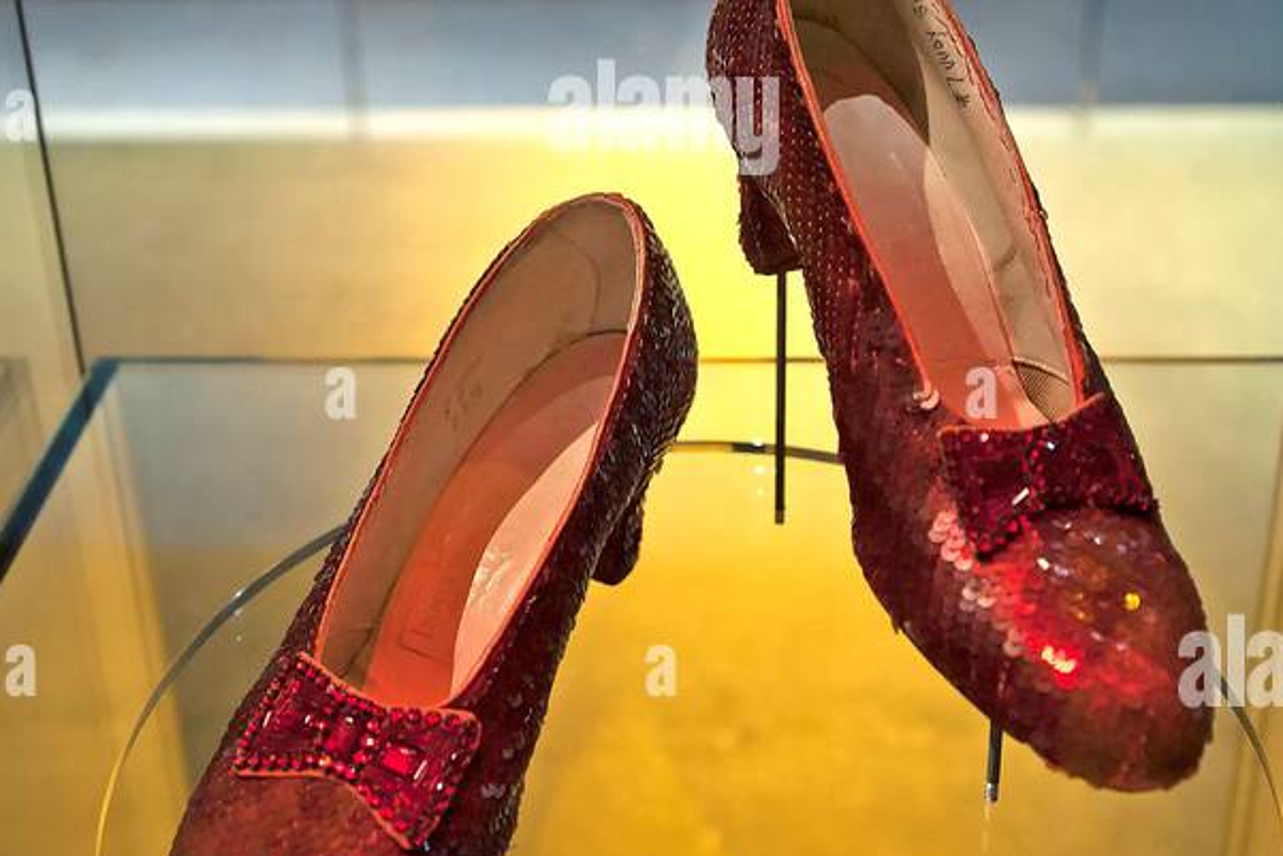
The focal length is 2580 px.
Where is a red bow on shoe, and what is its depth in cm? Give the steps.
Position in the image: (359, 748)
Edges: (252, 705), (457, 786)
Span in pixels = sqrt((457 - 252)^2 + (786 - 705)^2) = 220 px
Physical span ≈ 5.2 cm
Distance = focal length * physical span / span in pixels = 2580 * 5.2 / 220 = 61.0 cm
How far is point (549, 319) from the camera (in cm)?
74.1
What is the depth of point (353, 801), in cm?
60.5
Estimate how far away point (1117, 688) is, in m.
0.604
